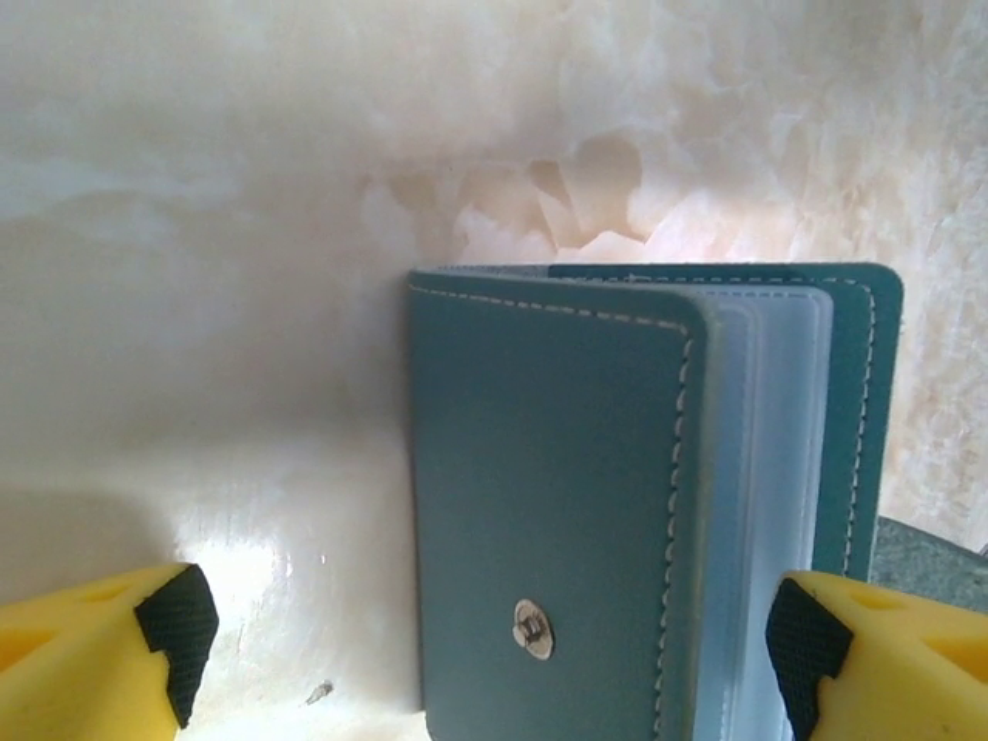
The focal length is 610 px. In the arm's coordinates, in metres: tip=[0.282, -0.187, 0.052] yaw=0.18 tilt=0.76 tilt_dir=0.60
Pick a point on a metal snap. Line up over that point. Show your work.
Metal snap: pixel (531, 627)
Going straight down, the gripper lands at: (363, 520)
Error right in the image ≈ 0.007 m
Error up in the image ≈ -0.007 m
Image right, in the arm's axes = (cos(yaw), sin(yaw)) = (cos(0.18), sin(0.18)) = (0.984, 0.179)
Image up, in the arm's axes = (-sin(yaw), cos(yaw)) = (-0.179, 0.984)
Move = error right × image right + error up × image up = 0.007 × (0.984, 0.179) + (-0.007) × (-0.179, 0.984) = (0.008, -0.006) m
Goal = tip + move = (0.282, -0.187) + (0.008, -0.006) = (0.290, -0.193) m
Length of the move = √(0.008² + (-0.006)²) = 0.010 m
Lined up already (within 0.02 m)? 0.010 < 0.02, so yes
